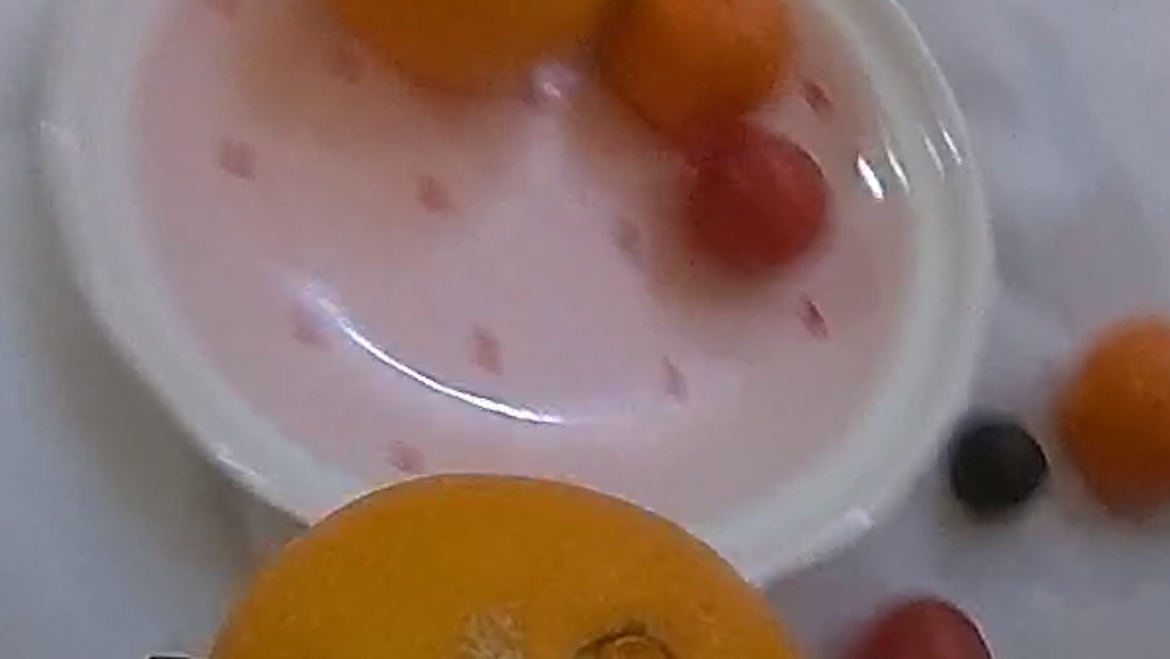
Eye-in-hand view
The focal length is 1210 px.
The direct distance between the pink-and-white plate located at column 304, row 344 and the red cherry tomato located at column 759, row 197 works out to 9.8 cm.
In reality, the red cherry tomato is 3.3 cm wide.
